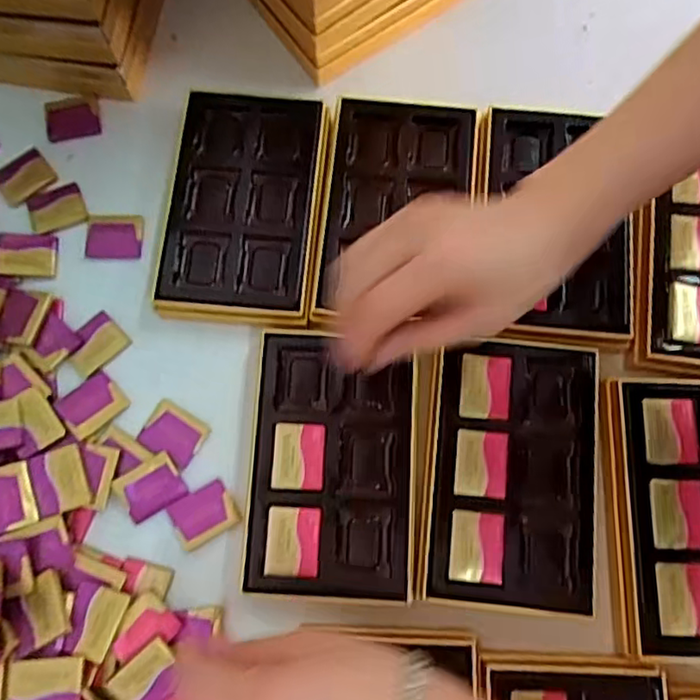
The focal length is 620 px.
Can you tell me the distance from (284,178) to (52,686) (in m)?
0.35

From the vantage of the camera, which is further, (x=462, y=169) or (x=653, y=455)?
(x=462, y=169)

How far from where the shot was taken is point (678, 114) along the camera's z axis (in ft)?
1.02

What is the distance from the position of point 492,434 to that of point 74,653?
0.923 ft

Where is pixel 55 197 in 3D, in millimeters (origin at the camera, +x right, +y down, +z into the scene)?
(-217, -112, 455)

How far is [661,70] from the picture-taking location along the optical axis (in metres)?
0.31

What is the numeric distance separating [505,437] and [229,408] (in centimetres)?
18.2

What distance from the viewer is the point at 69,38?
1.397 ft

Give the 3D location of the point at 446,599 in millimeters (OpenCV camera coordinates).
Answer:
(57, 146, 363)

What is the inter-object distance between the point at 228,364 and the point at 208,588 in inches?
5.72

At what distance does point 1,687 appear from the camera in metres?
0.35

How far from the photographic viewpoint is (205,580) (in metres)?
0.40

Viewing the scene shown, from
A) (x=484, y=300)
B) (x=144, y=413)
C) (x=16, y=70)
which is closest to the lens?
(x=484, y=300)

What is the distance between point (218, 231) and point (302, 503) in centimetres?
19.0

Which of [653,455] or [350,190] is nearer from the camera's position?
[653,455]

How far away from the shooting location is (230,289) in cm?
41.4

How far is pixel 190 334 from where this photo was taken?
1.416 ft

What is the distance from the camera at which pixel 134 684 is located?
367mm

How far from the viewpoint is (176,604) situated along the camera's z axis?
1.270 ft

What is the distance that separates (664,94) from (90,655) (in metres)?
0.44

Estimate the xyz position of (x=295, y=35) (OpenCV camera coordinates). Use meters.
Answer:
(-0.041, -0.235, 0.462)

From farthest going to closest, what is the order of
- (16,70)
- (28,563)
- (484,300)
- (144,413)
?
(16,70)
(144,413)
(28,563)
(484,300)

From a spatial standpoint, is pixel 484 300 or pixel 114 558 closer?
pixel 484 300
